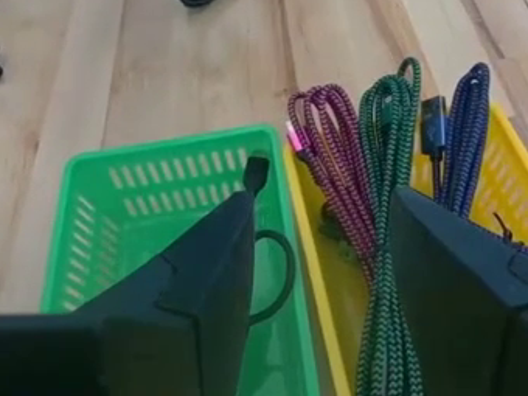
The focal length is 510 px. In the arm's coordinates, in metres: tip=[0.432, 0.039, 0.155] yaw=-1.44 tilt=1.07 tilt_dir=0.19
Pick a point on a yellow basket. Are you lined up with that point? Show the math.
Yellow basket: at (516, 196)
Spot straight below the gripper: (338, 352)
Error right in the image: about 0.089 m
Error up in the image: about 0.072 m
Image right, in the arm's axes = (cos(yaw), sin(yaw)) = (cos(-1.44), sin(-1.44)) = (0.130, -0.991)
Image up, in the arm's axes = (-sin(yaw), cos(yaw)) = (0.991, 0.130)
Move = error right * image right + error up * image up = 0.089 * (0.130, -0.991) + 0.072 * (0.991, 0.130) = (0.083, -0.079) m
New position = tip + move = (0.432, 0.039) + (0.083, -0.079) = (0.515, -0.040) m
Distance to move = sqrt(0.083^2 + (-0.079)^2) = 0.115 m
Lined up (within 0.02 m)? 0.115 >= 0.02, so no
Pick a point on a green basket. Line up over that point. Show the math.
Green basket: at (138, 190)
Spot straight below the gripper: (338, 352)
Error right in the image: about -0.104 m
Error up in the image: about 0.098 m
Image right, in the arm's axes = (cos(yaw), sin(yaw)) = (cos(-1.44), sin(-1.44)) = (0.130, -0.991)
Image up, in the arm's axes = (-sin(yaw), cos(yaw)) = (0.991, 0.130)
Move = error right * image right + error up * image up = -0.104 * (0.130, -0.991) + 0.098 * (0.991, 0.130) = (0.084, 0.116) m
New position = tip + move = (0.432, 0.039) + (0.084, 0.116) = (0.516, 0.155) m
Distance to move = sqrt(0.084^2 + 0.116^2) = 0.143 m
Lined up before the move (within 0.02 m)? 0.143 >= 0.02, so no
